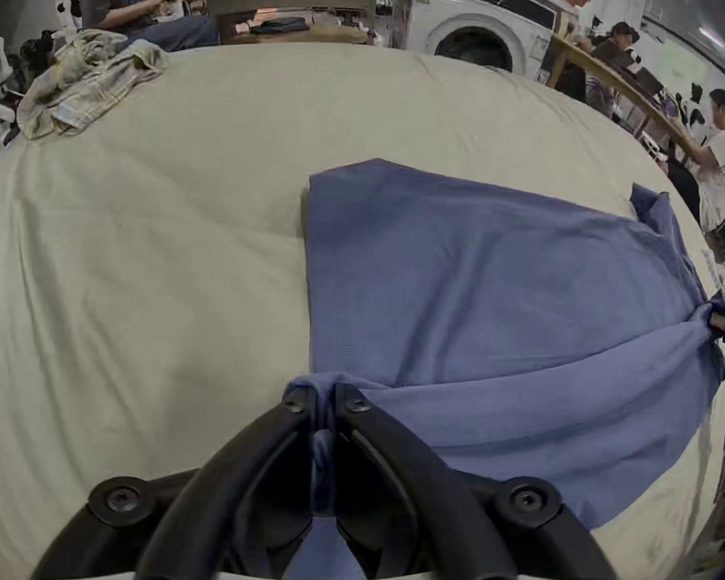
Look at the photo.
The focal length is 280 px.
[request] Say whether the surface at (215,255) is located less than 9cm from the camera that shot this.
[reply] Nope.
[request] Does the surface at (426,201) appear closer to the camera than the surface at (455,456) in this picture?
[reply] Nope.
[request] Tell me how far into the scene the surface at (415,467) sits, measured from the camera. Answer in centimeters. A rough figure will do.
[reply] Estimated at 6cm.
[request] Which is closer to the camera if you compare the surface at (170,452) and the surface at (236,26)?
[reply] The surface at (170,452) is closest.
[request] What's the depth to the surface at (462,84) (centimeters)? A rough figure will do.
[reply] Looks like 39cm.
